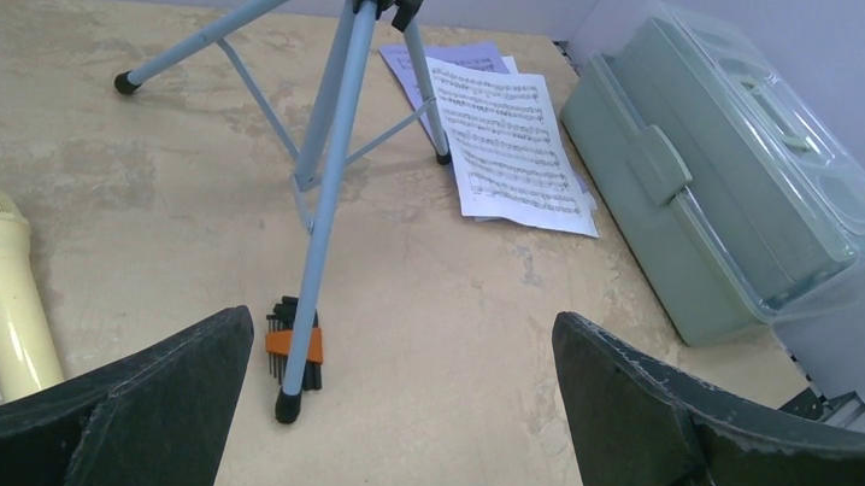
Prompt: The yellow microphone at (1, 286) would end up on which side, left or right, if the picture were turned through 360°?
Response: left

Prompt: To drag the yellow microphone at (1, 286) toward the centre of the photo, which way should it be pulled, left or right?
Response: right

